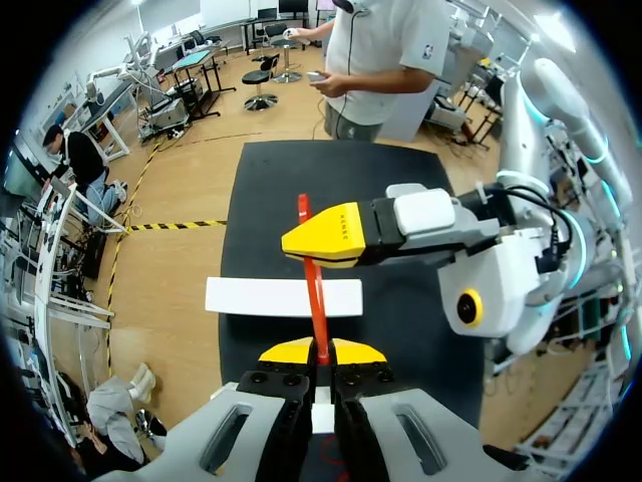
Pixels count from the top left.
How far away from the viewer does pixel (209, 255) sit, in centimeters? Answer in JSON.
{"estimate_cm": 124.1}
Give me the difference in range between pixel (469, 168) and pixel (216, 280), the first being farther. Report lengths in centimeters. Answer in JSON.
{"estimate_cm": 145.1}
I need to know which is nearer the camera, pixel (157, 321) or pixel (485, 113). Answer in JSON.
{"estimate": "pixel (157, 321)"}
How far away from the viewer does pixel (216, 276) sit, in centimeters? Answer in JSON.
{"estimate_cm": 119.9}
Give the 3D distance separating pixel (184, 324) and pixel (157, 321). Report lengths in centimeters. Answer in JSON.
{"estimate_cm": 24.2}
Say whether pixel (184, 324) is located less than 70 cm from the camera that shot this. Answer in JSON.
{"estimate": false}
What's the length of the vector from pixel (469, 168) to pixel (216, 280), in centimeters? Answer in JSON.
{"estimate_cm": 245.3}
